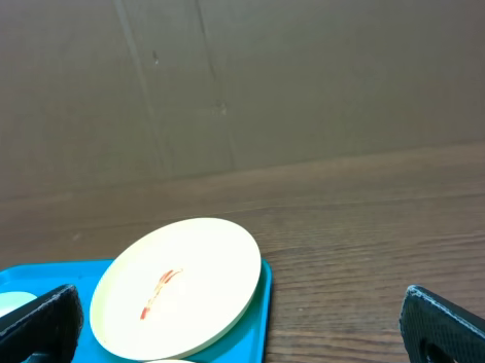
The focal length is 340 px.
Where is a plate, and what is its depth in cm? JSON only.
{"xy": [177, 284], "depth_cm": 37.3}
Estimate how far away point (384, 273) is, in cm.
33.4
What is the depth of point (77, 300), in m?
0.095
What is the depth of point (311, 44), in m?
0.537
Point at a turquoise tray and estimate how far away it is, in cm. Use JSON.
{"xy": [235, 353], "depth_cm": 28.7}
